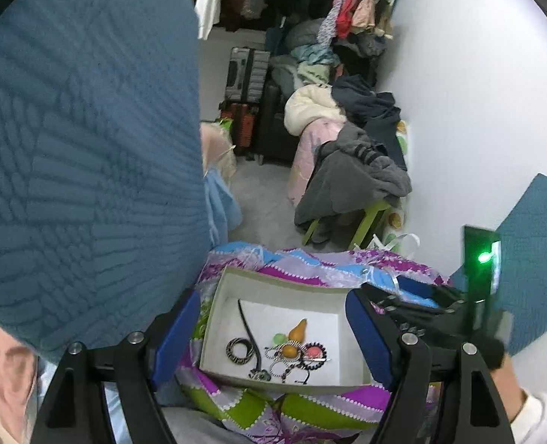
The depth of the spot at (x=296, y=306) is 17 inches.
The spot at (x=157, y=49) sits 6 inches from the camera.
For the spot at (x=320, y=213) versus the spot at (x=184, y=188), the deeper object is the spot at (x=320, y=213).
